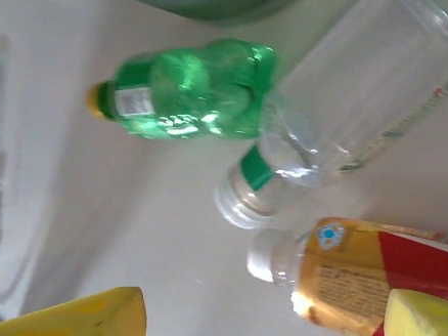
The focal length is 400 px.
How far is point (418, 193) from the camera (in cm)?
22.1
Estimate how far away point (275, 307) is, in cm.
27.0
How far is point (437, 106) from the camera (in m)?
0.21
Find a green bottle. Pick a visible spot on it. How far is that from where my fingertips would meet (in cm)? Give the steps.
Where the fingertips would meet: at (265, 307), depth ≈ 9.4 cm
Green bottle: at (185, 92), depth ≈ 24.4 cm
Forward = object depth - fingertip depth = 24.4 - 9.4 = 15.0 cm
Right of the fingertips ≈ -4.6 cm
Down from the fingertips ≈ -7.7 cm
Total distance = √(forward² + right² + down²) = √(15.0² + (-4.6)² + (-7.7)²) = 17.5 cm
